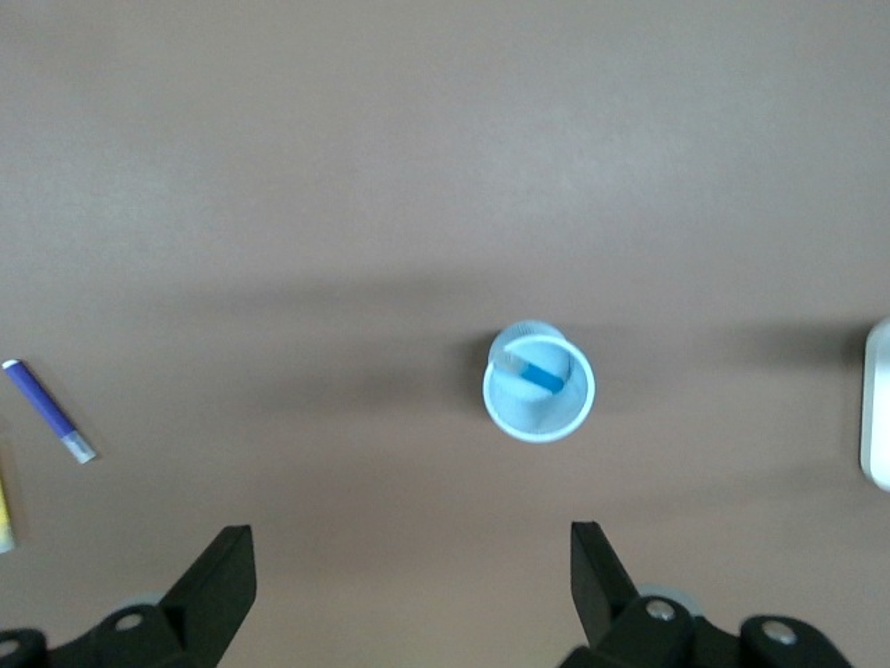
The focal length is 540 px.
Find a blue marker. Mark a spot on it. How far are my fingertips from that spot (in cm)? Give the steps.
Where the fingertips would meet: at (412, 532), depth ≈ 16.4 cm
Blue marker: at (29, 386), depth ≈ 56.6 cm
Ahead = object depth − fingertip depth = 56.6 − 16.4 = 40.2 cm
Right of the fingertips ≈ -43.4 cm
Down from the fingertips ≈ -0.7 cm
Distance = √(ahead² + right² + down²) = √(40.2² + (-43.4)² + (-0.7)²) = 59.2 cm
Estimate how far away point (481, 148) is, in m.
0.49
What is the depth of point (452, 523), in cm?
57.7
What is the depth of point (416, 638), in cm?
61.1
